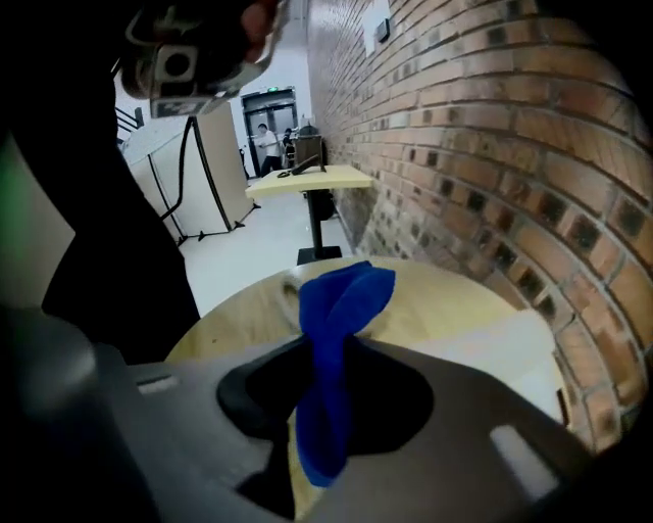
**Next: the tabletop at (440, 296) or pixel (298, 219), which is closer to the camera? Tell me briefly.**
The tabletop at (440, 296), I think.

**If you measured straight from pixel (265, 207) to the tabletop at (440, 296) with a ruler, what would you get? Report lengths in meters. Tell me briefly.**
2.84 meters or so.

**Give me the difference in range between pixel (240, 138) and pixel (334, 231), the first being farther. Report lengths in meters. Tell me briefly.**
1.92 meters more distance.

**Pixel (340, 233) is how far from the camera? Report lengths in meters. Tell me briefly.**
It's about 1.75 meters away.

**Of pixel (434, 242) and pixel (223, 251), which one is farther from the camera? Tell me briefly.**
Pixel (223, 251) is the farther one.

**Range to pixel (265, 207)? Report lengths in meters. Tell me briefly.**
2.54 meters.

